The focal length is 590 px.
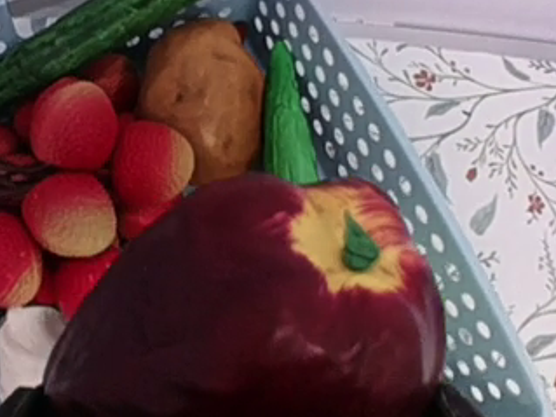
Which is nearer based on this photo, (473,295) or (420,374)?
(420,374)

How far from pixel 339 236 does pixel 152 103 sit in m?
0.21

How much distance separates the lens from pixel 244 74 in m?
0.29

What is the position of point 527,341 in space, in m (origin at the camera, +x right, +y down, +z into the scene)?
(0.147, 0.081, 0.328)

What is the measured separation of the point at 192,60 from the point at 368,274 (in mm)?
220

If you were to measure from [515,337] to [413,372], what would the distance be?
0.586 feet

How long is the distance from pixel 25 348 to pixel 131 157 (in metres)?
0.09

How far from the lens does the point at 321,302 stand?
0.08m

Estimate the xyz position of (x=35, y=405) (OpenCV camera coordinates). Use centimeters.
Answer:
(-3.9, 3.3, 8.9)

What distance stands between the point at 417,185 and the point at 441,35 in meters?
0.18

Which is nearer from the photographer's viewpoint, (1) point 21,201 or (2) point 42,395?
(2) point 42,395

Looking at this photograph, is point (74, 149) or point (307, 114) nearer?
point (74, 149)

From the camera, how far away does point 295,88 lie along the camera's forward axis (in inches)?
12.10

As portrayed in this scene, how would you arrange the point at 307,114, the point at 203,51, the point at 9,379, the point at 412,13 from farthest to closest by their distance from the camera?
the point at 412,13 > the point at 307,114 > the point at 203,51 > the point at 9,379

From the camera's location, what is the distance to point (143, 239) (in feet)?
0.29

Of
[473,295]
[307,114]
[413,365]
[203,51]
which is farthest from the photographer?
[307,114]

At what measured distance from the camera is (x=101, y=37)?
0.27 meters

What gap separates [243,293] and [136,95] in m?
0.23

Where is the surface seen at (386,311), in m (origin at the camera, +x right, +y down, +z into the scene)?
(0.015, 0.015, 0.083)

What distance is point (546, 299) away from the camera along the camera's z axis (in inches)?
13.39

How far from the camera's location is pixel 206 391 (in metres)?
0.08

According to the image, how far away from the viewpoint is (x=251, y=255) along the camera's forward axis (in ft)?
0.27

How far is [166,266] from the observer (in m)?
0.08
